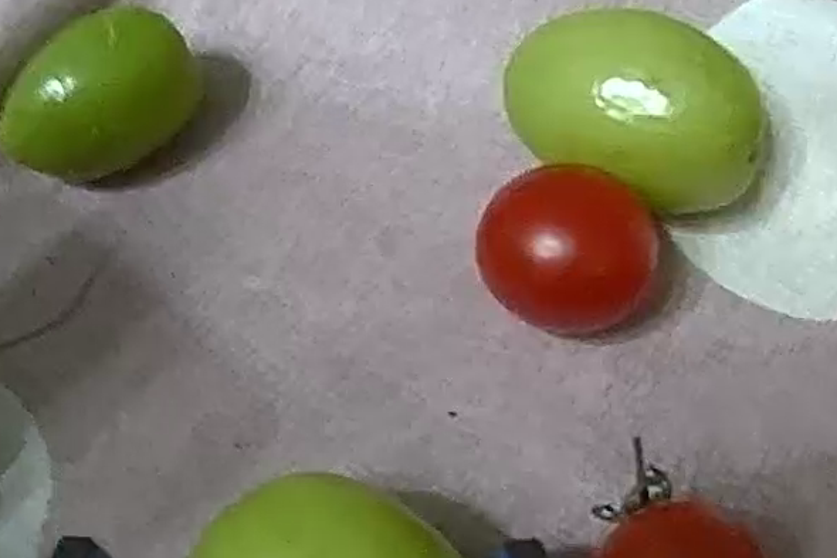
<question>Quick check: width of the bright red tomato at column 569, row 242?</question>
<answer>The width across the bright red tomato at column 569, row 242 works out to 0.03 meters.</answer>
